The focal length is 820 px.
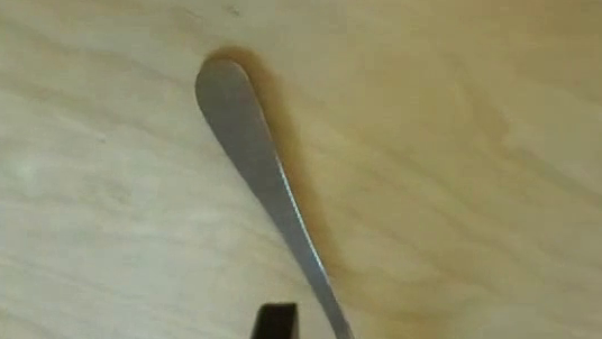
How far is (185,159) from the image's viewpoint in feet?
1.163

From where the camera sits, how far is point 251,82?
342mm

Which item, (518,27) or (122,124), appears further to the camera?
(122,124)

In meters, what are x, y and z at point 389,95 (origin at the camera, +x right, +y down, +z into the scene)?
(0.035, -0.029, 0.330)

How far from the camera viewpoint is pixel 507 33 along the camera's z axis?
1.034 ft

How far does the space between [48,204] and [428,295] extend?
0.171 metres

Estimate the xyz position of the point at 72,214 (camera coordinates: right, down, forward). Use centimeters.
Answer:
(-10.0, 2.1, 37.2)

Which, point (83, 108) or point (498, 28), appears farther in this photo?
point (83, 108)

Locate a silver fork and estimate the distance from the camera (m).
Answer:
(282, 205), 0.343 m

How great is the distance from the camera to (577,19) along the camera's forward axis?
0.308m

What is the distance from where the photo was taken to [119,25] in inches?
13.85

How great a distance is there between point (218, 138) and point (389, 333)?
109mm

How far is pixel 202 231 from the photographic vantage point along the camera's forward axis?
0.358m

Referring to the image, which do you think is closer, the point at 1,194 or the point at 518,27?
the point at 518,27

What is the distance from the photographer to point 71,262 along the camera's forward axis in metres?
0.376

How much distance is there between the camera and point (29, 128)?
14.55 inches

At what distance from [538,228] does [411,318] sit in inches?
2.57

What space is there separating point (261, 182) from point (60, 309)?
116 millimetres
